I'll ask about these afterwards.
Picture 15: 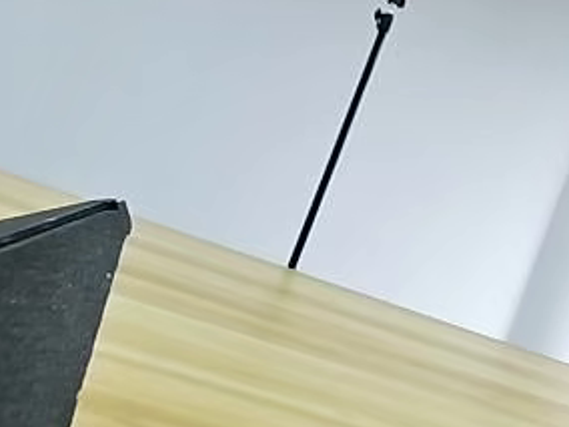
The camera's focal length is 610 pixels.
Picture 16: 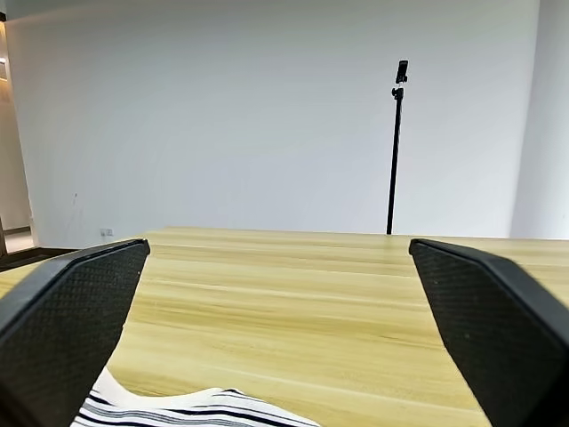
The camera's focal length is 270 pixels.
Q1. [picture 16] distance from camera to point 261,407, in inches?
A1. ~9.0 inches

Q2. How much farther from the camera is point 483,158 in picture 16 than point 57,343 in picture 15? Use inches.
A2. 66.0 inches

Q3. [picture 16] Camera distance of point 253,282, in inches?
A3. ~19.5 inches

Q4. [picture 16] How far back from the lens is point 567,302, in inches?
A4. ~15.9 inches

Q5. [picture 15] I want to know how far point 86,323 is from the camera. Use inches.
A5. ~3.8 inches

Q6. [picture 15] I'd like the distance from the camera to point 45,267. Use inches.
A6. ~3.4 inches

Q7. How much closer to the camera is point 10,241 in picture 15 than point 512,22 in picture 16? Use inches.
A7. 59.6 inches

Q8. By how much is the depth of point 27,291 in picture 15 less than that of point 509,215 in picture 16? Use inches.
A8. 67.6 inches

